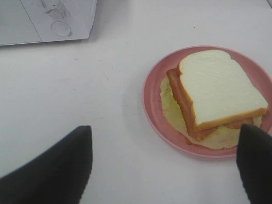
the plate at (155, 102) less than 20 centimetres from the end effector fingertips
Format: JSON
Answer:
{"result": false}
